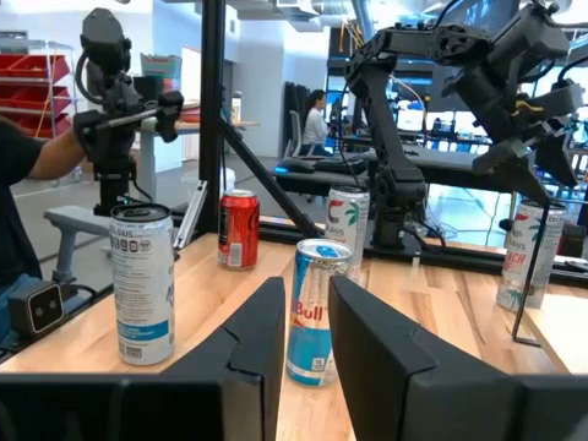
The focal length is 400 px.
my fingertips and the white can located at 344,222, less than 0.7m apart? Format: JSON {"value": true}
